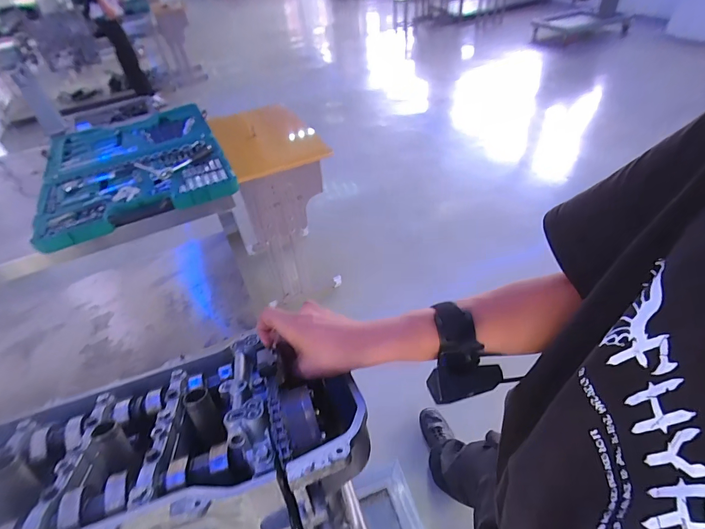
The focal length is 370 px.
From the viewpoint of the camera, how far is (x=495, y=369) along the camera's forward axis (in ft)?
1.21

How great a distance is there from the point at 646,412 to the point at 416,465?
125.7 centimetres

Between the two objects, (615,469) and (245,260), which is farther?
(245,260)

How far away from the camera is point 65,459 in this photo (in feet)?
1.18

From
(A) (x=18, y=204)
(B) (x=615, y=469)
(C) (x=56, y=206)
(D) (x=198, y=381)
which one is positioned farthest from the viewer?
(A) (x=18, y=204)

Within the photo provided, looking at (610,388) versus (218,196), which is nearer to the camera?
(610,388)

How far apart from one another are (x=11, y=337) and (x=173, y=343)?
2.371ft

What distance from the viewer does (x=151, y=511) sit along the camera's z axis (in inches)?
11.14

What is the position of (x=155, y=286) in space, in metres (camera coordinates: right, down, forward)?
(-0.936, 0.102, 1.757)

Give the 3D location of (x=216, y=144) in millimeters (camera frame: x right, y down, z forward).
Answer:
(-445, -391, 1206)

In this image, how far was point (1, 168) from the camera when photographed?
52.08 inches

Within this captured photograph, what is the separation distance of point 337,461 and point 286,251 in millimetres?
1417

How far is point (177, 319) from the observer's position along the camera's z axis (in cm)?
162.5

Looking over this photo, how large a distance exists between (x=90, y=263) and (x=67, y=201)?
786 millimetres

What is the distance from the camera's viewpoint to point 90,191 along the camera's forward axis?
1.08 metres

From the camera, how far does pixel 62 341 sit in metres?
1.60

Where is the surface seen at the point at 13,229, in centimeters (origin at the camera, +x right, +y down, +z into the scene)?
(-112.4, -11.7, 122.4)

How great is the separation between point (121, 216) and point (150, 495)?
2.972 feet

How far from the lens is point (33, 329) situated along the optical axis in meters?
1.60

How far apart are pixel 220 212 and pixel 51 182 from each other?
54.6 cm

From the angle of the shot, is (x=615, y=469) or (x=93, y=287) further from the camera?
(x=93, y=287)

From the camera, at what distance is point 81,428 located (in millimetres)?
413

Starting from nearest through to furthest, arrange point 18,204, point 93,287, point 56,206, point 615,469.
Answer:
1. point 615,469
2. point 56,206
3. point 18,204
4. point 93,287
